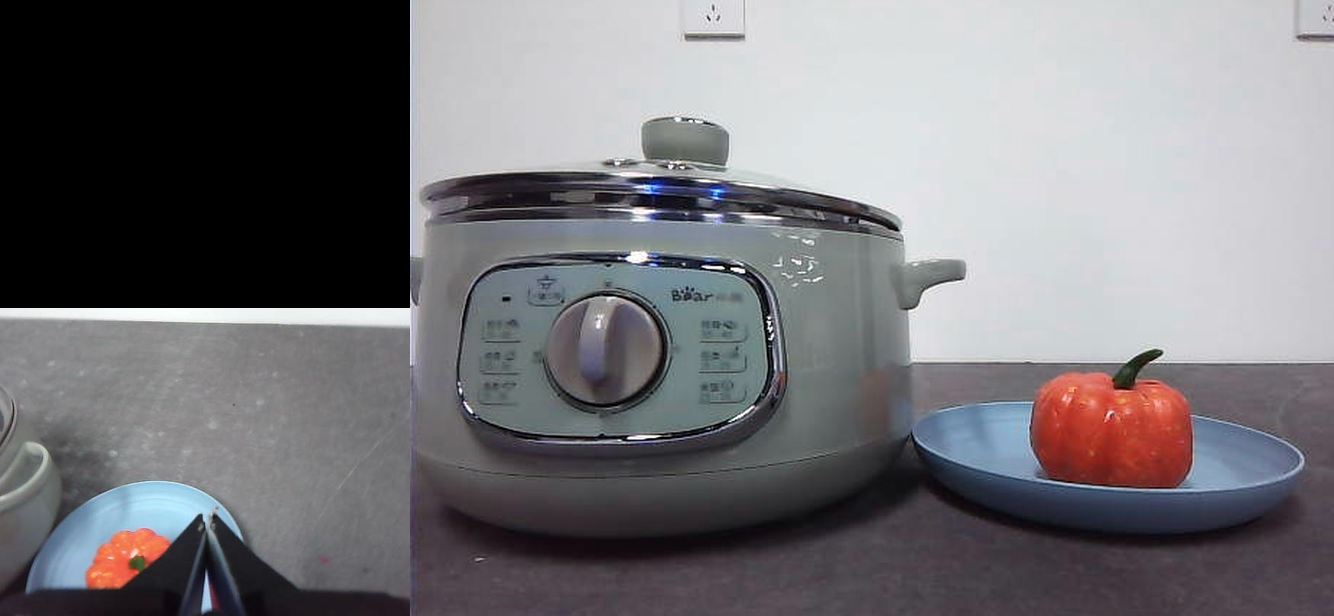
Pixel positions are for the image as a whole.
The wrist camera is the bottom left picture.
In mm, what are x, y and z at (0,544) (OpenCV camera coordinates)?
(-169, 68, 288)

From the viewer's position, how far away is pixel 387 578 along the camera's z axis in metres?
0.320

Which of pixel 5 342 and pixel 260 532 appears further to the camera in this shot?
pixel 5 342

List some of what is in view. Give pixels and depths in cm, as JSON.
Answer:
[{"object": "plate", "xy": [72, 553], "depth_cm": 35.3}, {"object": "pumpkin", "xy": [126, 559], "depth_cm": 28.9}]

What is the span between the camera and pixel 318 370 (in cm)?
57.3

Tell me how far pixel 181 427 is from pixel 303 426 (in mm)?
171

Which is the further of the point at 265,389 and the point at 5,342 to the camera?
the point at 5,342

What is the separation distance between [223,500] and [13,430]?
0.731 feet

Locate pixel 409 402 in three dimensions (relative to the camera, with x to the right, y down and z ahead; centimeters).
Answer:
(29.4, -8.6, 49.6)

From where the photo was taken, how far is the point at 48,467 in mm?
287

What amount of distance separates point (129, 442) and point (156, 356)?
24.0 centimetres

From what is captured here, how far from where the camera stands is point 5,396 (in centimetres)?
34.0

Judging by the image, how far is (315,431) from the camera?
1.530 feet

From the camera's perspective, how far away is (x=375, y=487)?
39.3 centimetres

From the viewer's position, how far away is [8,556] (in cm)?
29.8

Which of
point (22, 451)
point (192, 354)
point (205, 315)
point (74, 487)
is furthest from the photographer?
point (205, 315)

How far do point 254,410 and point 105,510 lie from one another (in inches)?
10.16

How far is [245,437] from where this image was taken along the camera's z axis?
1.538 ft
